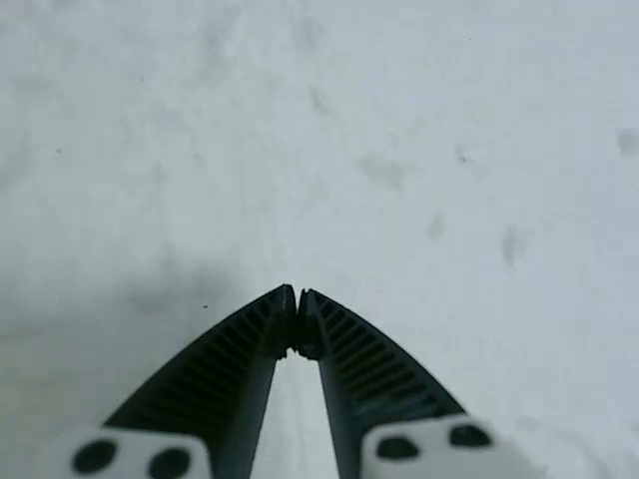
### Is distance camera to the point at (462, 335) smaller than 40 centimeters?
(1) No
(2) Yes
(2) Yes

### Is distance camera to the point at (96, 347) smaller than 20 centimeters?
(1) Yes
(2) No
(1) Yes

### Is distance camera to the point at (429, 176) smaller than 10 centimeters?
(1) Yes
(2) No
(2) No

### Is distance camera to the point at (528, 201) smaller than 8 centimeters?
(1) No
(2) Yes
(1) No

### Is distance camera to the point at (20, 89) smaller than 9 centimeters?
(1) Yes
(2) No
(2) No

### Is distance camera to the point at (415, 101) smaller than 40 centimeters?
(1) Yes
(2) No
(1) Yes

